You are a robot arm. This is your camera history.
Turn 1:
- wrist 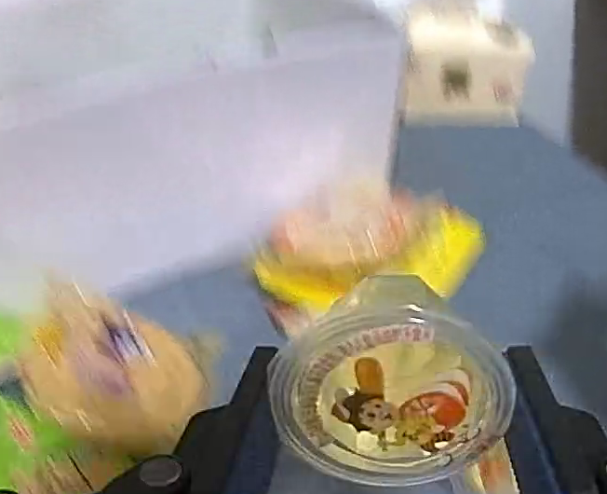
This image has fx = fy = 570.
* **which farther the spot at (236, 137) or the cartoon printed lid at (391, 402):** spot at (236, 137)
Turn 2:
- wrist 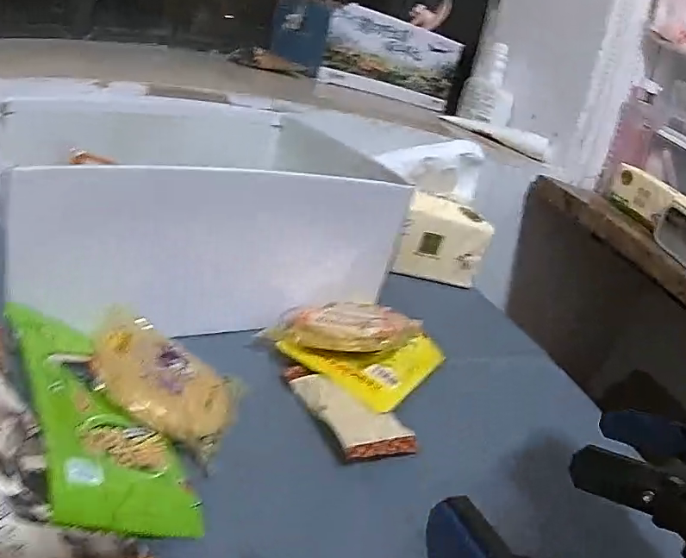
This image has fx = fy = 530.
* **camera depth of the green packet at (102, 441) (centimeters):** 20.9
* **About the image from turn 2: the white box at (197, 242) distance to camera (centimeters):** 31.3
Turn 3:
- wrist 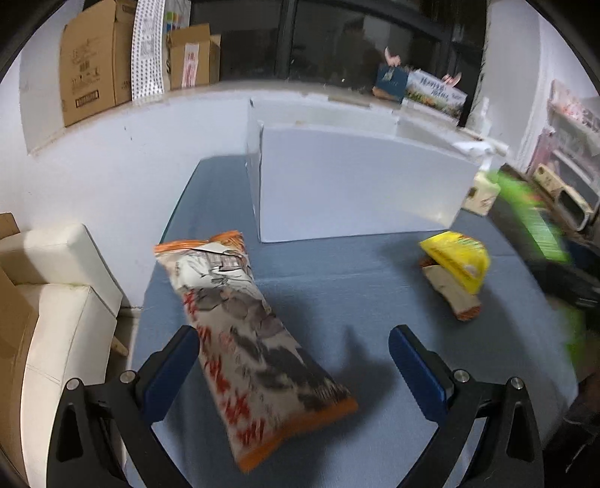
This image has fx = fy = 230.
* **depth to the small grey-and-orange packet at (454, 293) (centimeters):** 19.0
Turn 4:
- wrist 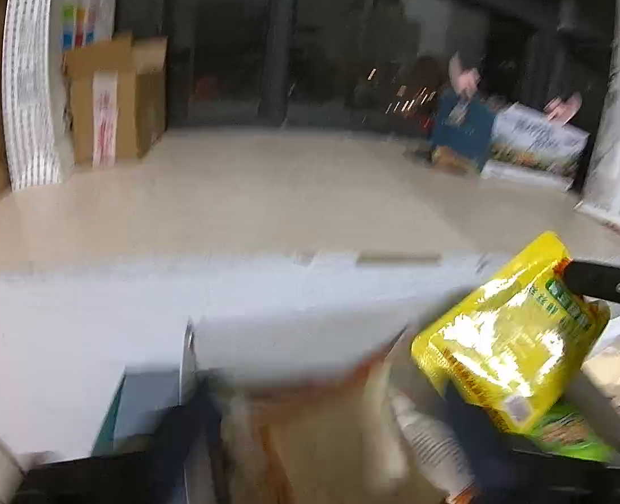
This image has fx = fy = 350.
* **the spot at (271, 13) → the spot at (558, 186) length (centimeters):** 76.2
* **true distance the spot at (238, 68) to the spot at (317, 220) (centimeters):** 52.8
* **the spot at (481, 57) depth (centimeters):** 73.2
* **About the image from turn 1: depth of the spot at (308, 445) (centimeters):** 11.5
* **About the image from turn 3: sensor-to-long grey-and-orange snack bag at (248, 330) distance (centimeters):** 12.6
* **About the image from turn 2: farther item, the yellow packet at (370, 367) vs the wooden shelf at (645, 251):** wooden shelf
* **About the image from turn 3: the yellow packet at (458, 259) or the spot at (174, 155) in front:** yellow packet at (458, 259)
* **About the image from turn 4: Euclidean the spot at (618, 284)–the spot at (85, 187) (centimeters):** 56.7
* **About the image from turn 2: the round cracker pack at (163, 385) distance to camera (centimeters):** 25.1
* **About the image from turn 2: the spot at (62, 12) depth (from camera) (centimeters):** 82.4
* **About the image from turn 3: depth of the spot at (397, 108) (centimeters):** 43.0
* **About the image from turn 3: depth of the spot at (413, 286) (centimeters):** 21.3
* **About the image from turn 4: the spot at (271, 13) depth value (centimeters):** 62.3
